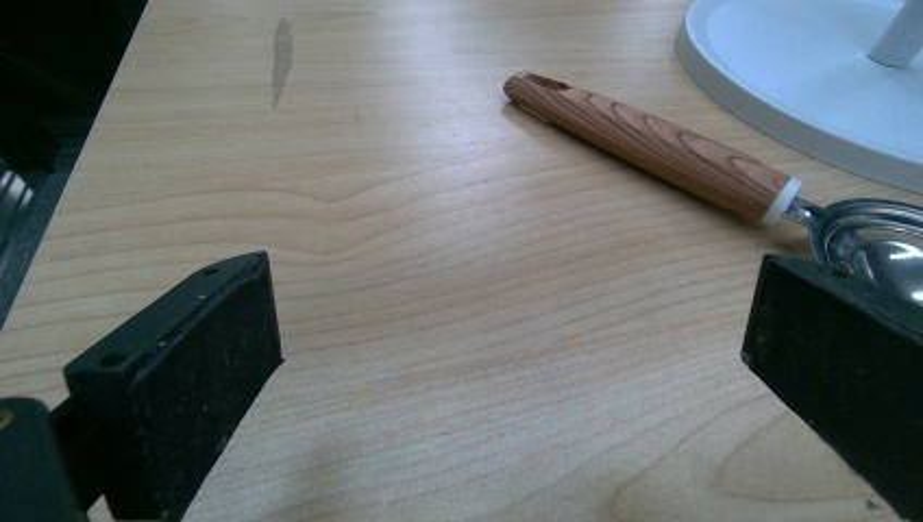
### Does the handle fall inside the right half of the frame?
yes

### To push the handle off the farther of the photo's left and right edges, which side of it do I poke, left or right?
right

